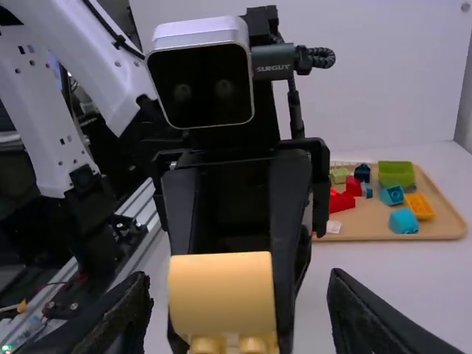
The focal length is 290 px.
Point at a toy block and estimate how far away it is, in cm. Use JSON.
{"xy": [402, 221], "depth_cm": 46.8}
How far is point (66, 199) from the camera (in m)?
0.37
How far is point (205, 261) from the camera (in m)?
0.09
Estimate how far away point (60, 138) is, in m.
0.35
